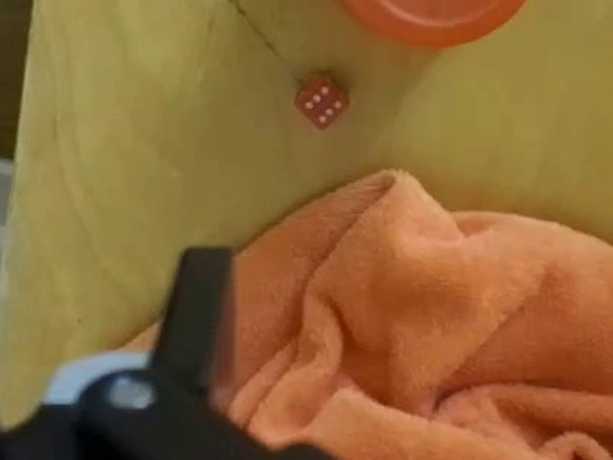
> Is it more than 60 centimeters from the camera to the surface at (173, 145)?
No.
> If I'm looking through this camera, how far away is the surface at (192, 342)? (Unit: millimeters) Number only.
128
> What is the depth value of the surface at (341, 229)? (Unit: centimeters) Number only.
42.6
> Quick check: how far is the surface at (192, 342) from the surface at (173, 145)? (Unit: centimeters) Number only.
30.3
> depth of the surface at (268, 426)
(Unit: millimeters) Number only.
424
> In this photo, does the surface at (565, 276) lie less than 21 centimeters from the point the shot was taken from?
No.
